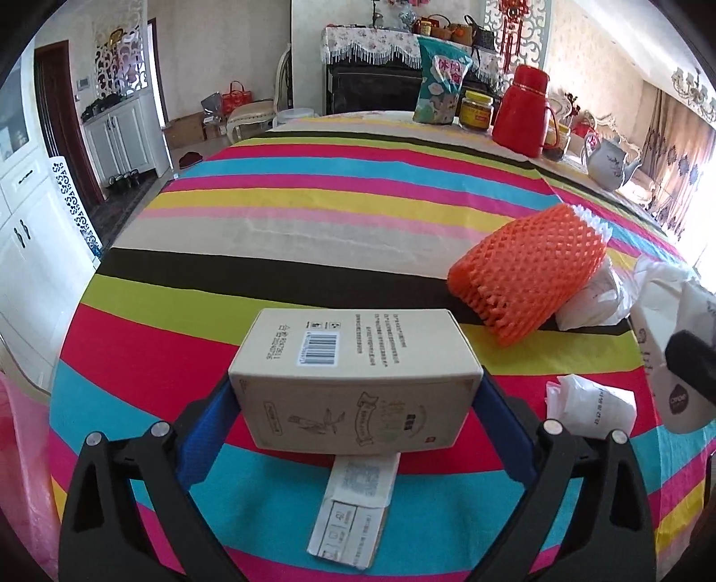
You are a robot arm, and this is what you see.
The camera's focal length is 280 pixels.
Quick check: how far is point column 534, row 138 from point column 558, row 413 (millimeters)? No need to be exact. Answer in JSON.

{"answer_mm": 635}

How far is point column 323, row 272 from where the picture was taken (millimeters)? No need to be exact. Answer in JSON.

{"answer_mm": 226}

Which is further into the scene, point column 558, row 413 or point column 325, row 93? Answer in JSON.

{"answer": "point column 325, row 93"}

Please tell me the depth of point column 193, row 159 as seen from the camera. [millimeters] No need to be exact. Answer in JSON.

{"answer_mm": 2285}

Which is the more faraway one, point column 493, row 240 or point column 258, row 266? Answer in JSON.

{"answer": "point column 258, row 266"}

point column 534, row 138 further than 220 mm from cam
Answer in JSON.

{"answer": true}

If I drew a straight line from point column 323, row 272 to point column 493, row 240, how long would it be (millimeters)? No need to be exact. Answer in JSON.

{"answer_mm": 137}

